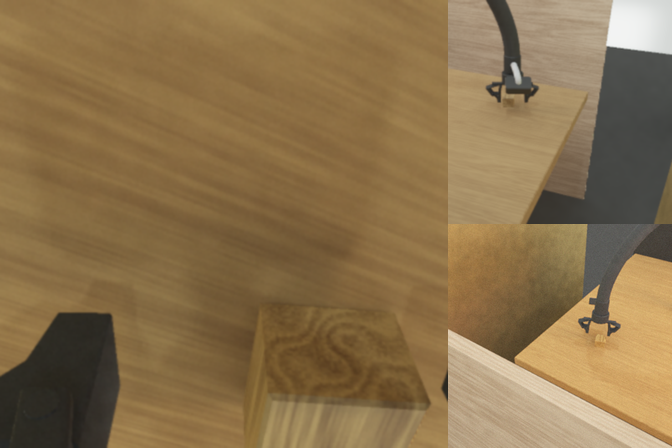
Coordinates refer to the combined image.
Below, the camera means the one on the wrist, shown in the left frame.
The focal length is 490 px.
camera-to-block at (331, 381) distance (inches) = 3.8
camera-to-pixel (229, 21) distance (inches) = 3.2
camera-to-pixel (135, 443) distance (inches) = 5.7
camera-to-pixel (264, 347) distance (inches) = 4.0
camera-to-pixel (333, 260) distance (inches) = 4.2
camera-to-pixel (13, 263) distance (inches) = 4.3
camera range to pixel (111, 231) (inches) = 4.1
